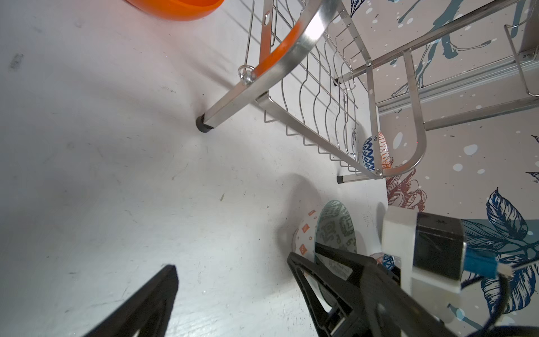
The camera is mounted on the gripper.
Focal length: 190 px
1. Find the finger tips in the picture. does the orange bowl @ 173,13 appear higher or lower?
Higher
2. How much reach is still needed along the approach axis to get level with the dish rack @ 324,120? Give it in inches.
Roughly 13 in
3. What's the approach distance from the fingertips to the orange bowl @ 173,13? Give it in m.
Roughly 0.11 m
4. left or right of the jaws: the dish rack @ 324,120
Right
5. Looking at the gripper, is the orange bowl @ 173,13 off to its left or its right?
Left
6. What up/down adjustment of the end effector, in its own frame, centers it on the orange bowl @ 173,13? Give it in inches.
Up 5 in
